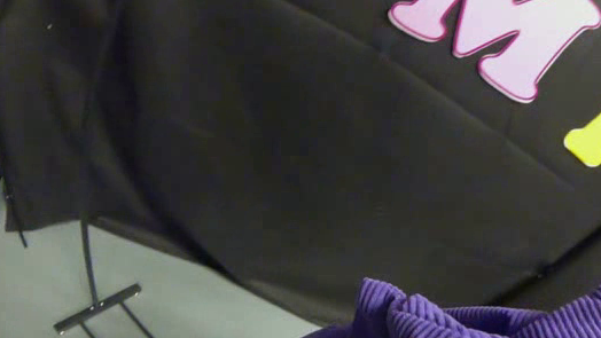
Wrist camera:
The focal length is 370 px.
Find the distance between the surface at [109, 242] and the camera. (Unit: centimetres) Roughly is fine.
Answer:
Roughly 89 centimetres.
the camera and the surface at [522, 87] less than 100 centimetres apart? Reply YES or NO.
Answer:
YES.
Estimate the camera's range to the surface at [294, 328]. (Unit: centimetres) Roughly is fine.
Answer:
93 centimetres from the camera.
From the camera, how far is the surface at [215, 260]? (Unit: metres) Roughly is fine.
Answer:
Around 0.90 metres.
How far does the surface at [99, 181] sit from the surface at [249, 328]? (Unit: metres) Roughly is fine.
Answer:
Estimated: 0.57 metres.
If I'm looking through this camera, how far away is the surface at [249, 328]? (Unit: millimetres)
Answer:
Its depth is about 888 millimetres.
